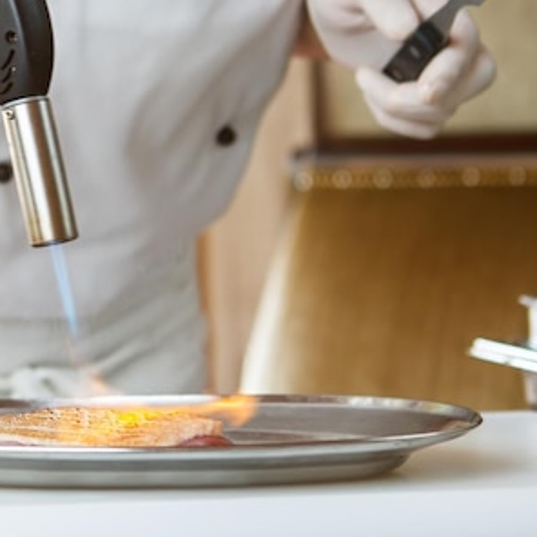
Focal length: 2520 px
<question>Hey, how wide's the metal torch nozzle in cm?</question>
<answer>2.2</answer>
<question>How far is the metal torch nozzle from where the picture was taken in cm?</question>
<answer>118.9</answer>
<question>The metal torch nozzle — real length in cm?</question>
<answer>6.9</answer>
